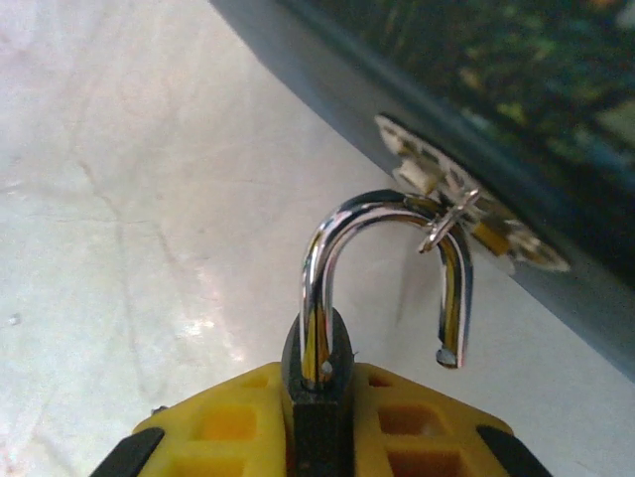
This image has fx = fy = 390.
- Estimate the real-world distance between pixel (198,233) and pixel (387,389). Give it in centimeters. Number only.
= 7.5
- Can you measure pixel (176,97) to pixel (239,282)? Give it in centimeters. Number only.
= 6.5
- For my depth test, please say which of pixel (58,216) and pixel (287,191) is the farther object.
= pixel (58,216)
